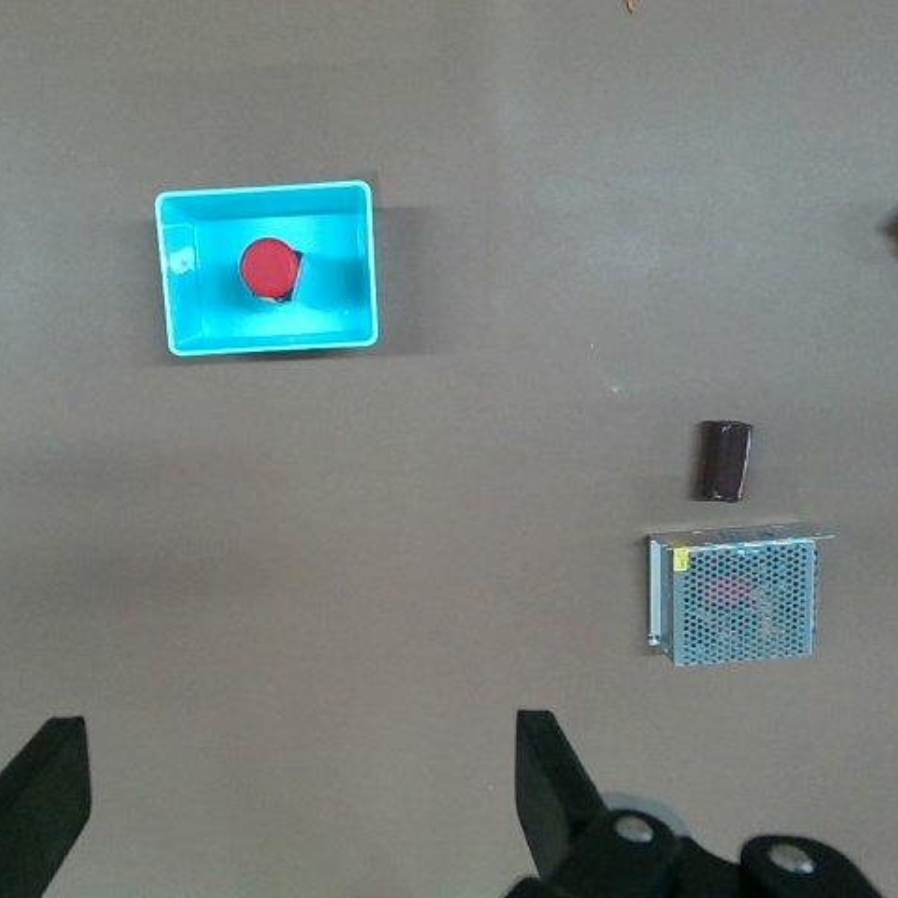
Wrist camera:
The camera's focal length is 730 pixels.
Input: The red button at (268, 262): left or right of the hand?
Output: left
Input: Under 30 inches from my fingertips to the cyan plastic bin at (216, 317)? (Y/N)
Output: Y
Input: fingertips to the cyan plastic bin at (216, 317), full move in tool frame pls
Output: 3.8 inches to the left / 5.3 inches up / 16.2 inches forward
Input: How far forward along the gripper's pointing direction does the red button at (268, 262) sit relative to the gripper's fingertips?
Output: about 13.0 inches
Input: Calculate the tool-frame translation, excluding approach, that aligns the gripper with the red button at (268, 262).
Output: 1.8 inches to the left / 6.4 inches up
